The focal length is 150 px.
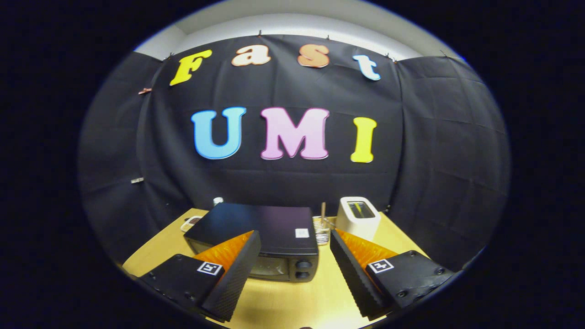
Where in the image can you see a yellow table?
[283,301]

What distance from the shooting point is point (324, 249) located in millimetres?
466

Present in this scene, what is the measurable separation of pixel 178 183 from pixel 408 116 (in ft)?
5.50

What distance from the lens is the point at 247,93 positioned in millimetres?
737

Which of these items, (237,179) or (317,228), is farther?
(237,179)

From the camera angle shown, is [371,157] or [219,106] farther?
[371,157]

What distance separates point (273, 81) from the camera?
73.1 cm

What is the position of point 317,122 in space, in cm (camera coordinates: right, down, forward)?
(12.4, -31.4, 81.1)

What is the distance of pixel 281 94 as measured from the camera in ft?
2.48

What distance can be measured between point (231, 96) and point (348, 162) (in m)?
0.84

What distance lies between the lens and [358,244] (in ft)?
0.34

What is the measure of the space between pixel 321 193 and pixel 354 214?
1.421 ft

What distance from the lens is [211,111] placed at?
724mm

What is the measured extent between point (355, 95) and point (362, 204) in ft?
2.45

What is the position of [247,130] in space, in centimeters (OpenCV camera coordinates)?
(-27.7, -25.6, 78.5)

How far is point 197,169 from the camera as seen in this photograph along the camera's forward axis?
2.574 feet

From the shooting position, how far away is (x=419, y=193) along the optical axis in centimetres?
77.2

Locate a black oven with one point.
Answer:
(257, 225)

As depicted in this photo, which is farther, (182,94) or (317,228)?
(182,94)
